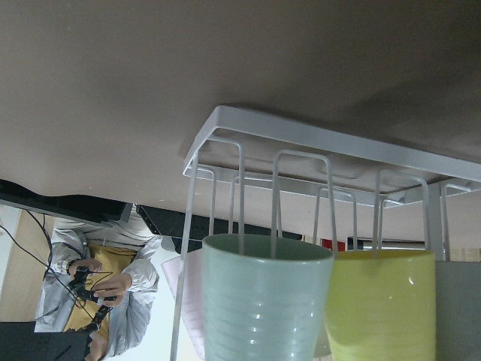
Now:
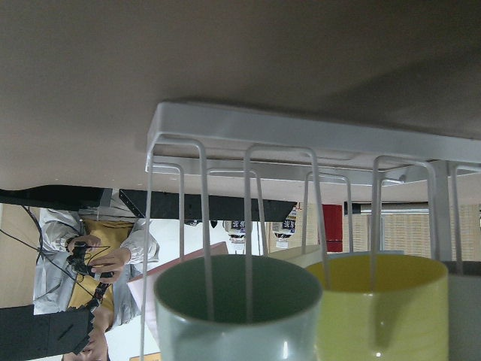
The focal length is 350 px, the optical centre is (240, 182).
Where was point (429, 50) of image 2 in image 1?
[417, 72]
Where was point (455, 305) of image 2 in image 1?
[442, 288]
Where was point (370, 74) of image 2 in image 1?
[376, 90]
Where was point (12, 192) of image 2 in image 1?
[42, 198]
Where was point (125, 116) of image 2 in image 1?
[184, 118]
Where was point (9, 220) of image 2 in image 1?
[22, 234]
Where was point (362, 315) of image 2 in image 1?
[365, 281]
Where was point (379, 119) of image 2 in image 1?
[382, 133]
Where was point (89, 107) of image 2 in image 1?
[161, 107]
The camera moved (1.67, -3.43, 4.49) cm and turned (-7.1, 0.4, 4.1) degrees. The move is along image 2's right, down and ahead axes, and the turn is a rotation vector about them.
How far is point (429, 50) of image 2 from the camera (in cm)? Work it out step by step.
Same point in image 1: (417, 72)
Lens distortion: small
Without the rotation = (417, 72) rotated by (7.1, -0.4, -4.1) degrees = (413, 9)
Shift in y = 9 - 50 = -41 px
Pixels from centre = 9 - 182 = -173 px
Depth = (focal length * move down - pixels from centre * move ahead) / shift = (350 * (-3.43) - (-173) * 4.49) / (-41) = (-1200.5 - (-776.77)) / (-41) = -423.73 / (-41) = 10.3 cm
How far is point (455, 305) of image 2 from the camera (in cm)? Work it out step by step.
Same point in image 1: (442, 288)
Lens distortion: small
Without the rotation = (442, 288) rotated by (7.1, -0.4, -4.1) degrees = (439, 228)
Shift in y = 228 - 305 = -77 px
Pixels from centre = 228 - 182 = 46 px
Depth = (focal length * move down - pixels from centre * move ahead) / shift = (350 * (-3.43) - 46 * 4.49) / (-77) = (-1200.5 - 206.54) / (-77) = -1407.04 / (-77) = 18.3 cm
